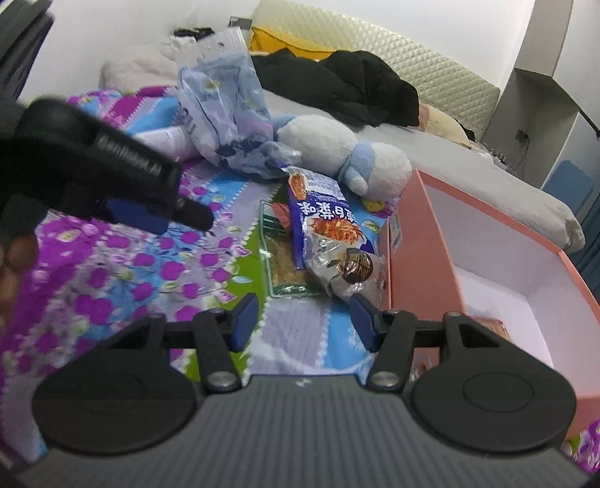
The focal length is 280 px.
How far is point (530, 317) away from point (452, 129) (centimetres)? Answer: approx. 94.5cm
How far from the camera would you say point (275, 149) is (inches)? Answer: approx. 15.5in
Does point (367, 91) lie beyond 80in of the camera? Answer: no
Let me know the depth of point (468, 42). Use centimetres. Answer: approx. 136.8cm
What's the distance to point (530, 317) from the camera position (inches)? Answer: approx. 13.6in
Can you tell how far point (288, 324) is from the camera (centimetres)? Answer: approx. 24.0cm
